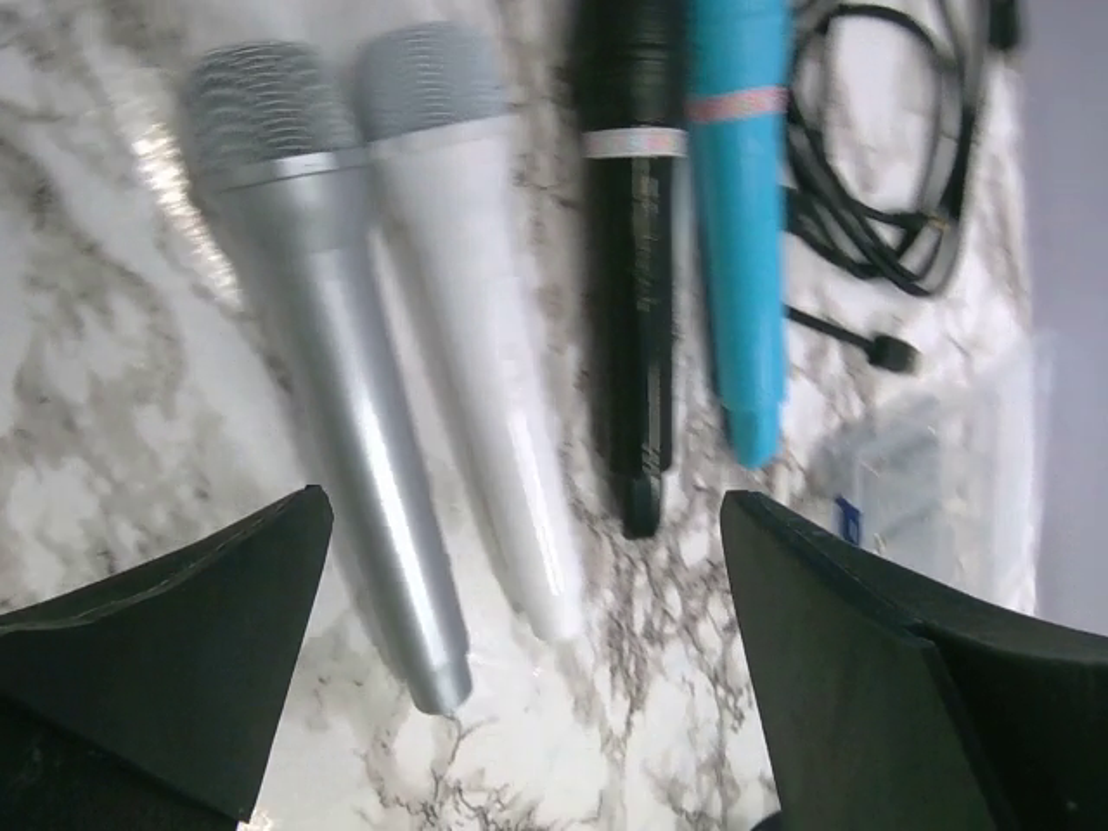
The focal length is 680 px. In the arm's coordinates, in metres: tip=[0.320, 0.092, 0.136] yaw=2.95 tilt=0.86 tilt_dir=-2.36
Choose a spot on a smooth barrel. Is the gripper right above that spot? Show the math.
Smooth barrel: pixel (740, 38)
Going straight down, the gripper lands at: (386, 434)
Gap right in the picture ≈ 0.144 m
Gap up in the picture ≈ 0.143 m
Picture right, in the arm's axes = (cos(yaw), sin(yaw)) = (cos(2.95), sin(2.95)) = (-0.982, 0.190)
Picture up, in the arm's axes = (-sin(yaw), cos(yaw)) = (-0.190, -0.982)
Move = gap right × picture right + gap up × picture up = 0.144 × (-0.982, 0.190) + 0.143 × (-0.190, -0.982) = (-0.169, -0.113) m
New position = tip + move = (0.320, 0.092) + (-0.169, -0.113) = (0.151, -0.021) m
Length of the move = √((-0.169)² + (-0.113)²) = 0.203 m
Lined up (within 0.02 m)? 0.203 ≥ 0.02, so no
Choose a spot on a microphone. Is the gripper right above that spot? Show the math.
Microphone: pixel (274, 151)
Going straight down, the gripper lands at: (386, 434)
Gap right in the picture ≈ -0.032 m
Gap up in the picture ≈ 0.085 m
Picture right, in the arm's axes = (cos(yaw), sin(yaw)) = (cos(2.95), sin(2.95)) = (-0.982, 0.190)
Picture up, in the arm's axes = (-sin(yaw), cos(yaw)) = (-0.190, -0.982)
Move = gap right × picture right + gap up × picture up = -0.032 × (-0.982, 0.190) + 0.085 × (-0.190, -0.982) = (0.015, -0.090) m
New position = tip + move = (0.320, 0.092) + (0.015, -0.090) = (0.335, 0.002) m
Length of the move = √(0.015² + (-0.090)²) = 0.091 m
Lined up (within 0.02 m)? 0.091 ≥ 0.02, so no
